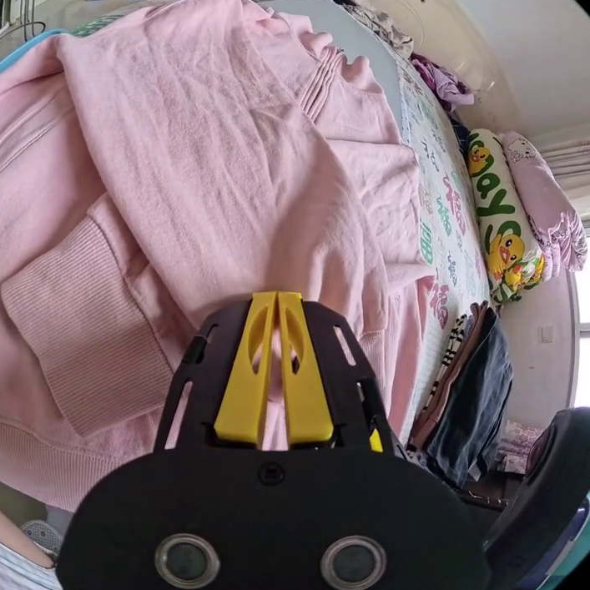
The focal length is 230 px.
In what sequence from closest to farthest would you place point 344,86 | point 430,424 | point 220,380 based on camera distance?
point 220,380
point 344,86
point 430,424

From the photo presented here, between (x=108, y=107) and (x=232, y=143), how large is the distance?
89mm

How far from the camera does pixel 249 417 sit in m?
0.065

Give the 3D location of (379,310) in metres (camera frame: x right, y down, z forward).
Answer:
(0.071, 0.013, 0.190)

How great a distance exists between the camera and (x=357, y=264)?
173 millimetres

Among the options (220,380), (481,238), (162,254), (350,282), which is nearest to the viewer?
(220,380)

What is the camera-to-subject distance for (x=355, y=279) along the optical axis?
172 millimetres

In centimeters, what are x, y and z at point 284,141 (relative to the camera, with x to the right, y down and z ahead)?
(-0.6, -12.3, 16.4)

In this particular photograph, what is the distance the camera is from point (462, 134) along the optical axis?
89.7cm

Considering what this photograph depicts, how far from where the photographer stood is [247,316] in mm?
107

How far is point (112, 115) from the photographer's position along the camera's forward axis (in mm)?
85

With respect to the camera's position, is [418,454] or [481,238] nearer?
[418,454]

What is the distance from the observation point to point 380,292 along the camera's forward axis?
0.630ft

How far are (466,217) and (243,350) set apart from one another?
853 mm

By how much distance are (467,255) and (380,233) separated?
0.517 meters

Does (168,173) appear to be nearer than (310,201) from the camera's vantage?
Yes

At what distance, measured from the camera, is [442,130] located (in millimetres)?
701

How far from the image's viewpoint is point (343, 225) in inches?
6.68

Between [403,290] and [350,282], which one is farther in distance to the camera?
[403,290]

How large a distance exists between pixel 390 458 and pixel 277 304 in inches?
3.61

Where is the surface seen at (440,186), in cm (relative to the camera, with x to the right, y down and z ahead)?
(36.3, -26.2, 48.1)

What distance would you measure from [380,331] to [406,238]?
0.532 ft

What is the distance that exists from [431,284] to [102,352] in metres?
0.383
